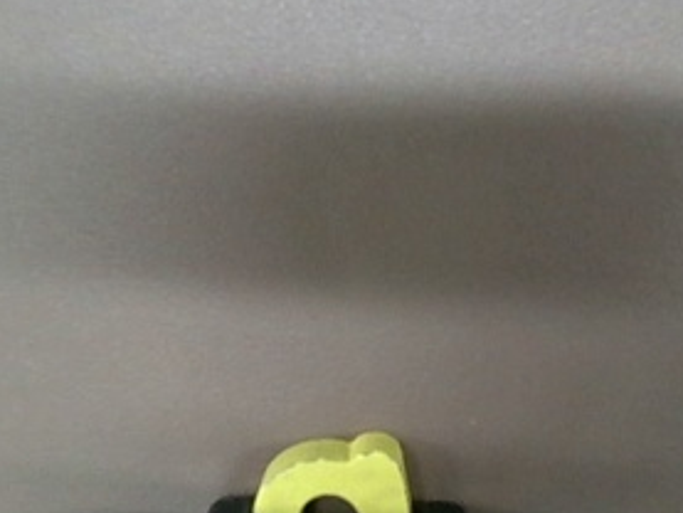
How far off is the spot at pixel (28, 146) from whoever took this picture in centimeters? Return JSON.
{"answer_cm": 14.8}
Say the depth of the spot at pixel (163, 415). I need it in centimeters. Return JSON.
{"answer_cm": 15.8}
How far off is the spot at pixel (20, 168) from whoever took this picture in centimeters? Return JSON.
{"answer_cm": 14.9}
What's the camera depth reading for the spot at pixel (215, 353) in centimeters? Return JSON.
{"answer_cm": 15.4}
What depth would a depth sensor at the camera report for the spot at pixel (499, 376) in centimeters? Return JSON.
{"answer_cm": 15.1}
At what distance from the camera does the spot at pixel (33, 408) appear in centimeters? Return JSON.
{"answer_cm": 16.0}
Report the depth value at the spot at pixel (597, 62). I need it in centimeters. Return JSON.
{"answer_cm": 13.6}
